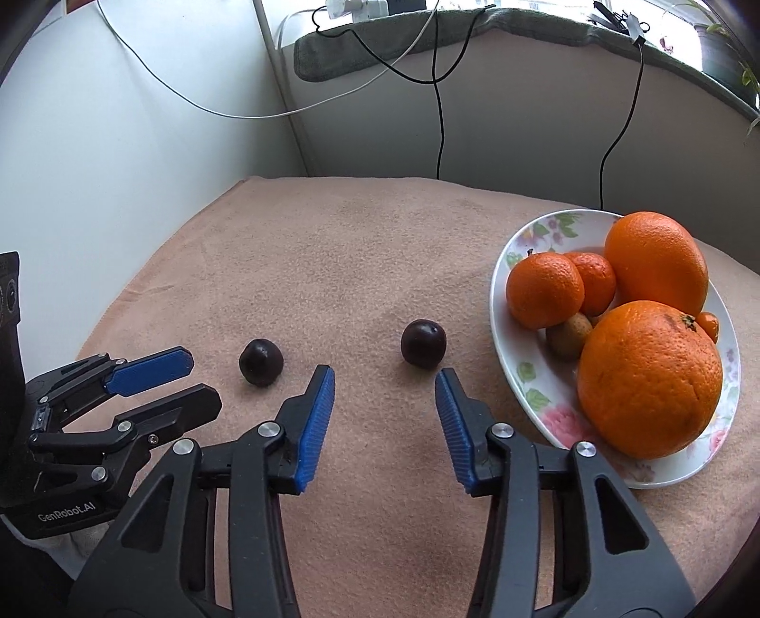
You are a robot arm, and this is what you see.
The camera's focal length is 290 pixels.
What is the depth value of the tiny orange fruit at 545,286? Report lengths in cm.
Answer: Approximately 10.7cm.
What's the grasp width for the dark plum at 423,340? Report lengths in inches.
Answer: Around 0.9in, I'd say.
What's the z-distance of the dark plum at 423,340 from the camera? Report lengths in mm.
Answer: Roughly 142mm from the viewpoint.
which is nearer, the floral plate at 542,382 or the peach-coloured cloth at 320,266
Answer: That's the floral plate.
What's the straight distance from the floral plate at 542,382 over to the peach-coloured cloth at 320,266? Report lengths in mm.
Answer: Straight line: 171mm.
